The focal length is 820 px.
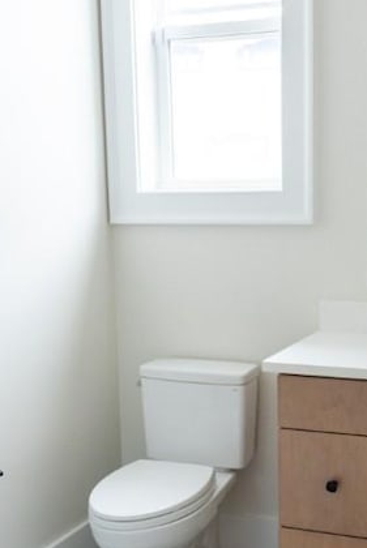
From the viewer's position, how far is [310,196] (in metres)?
2.71

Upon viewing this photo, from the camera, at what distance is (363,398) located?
85.1 inches

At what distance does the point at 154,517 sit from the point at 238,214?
1.08 m

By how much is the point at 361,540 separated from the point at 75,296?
4.25 ft

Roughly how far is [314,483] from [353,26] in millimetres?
1434

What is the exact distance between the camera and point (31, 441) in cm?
269

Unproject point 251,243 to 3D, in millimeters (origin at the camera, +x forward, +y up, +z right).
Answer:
(2848, 106, 239)

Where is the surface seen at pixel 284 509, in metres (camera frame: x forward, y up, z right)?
(2.31, -0.68, 0.29)

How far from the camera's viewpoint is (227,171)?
2988mm

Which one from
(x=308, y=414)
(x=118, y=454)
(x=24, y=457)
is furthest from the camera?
(x=118, y=454)

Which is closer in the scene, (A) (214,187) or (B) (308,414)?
(B) (308,414)

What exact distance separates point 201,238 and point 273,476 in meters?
0.89

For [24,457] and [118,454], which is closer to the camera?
[24,457]

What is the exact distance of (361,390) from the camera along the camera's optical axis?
85.2 inches

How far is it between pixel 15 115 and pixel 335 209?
105 centimetres

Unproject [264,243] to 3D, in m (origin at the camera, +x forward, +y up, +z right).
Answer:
(2.83, 0.11, 0.28)

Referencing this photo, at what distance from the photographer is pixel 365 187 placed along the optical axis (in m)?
2.64

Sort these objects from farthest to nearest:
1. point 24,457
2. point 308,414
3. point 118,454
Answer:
point 118,454, point 24,457, point 308,414

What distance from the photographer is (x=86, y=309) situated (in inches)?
117

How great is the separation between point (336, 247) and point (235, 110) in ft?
2.10

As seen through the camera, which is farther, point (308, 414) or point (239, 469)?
point (239, 469)

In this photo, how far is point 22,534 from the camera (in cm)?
264

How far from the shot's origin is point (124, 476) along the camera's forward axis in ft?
8.51
